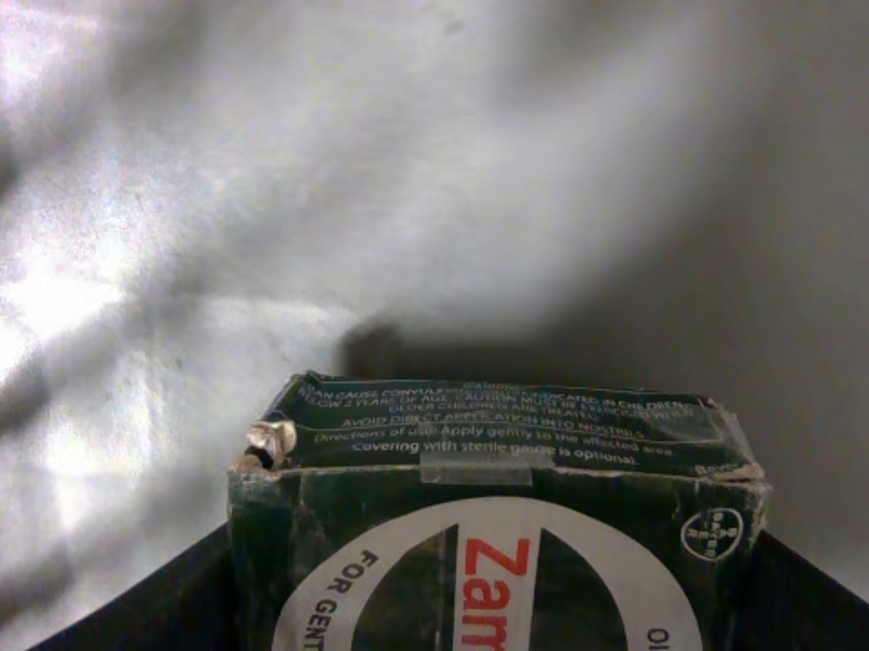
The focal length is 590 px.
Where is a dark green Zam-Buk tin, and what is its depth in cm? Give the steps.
Position in the image: (469, 514)
Endpoints: (230, 511), (763, 511)
Span in the image = 763 − 230 = 533 px
Physical span ≈ 6.1 cm
Depth = focal length × physical span ÷ span in the image = 590 × 6.1 ÷ 533 = 6.8 cm
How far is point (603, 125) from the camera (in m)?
0.093
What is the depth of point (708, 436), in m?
0.075
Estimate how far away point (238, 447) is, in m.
0.102
